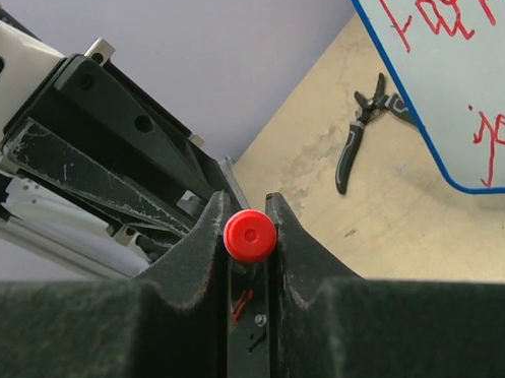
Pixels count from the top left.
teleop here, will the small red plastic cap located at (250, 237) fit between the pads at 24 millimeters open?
yep
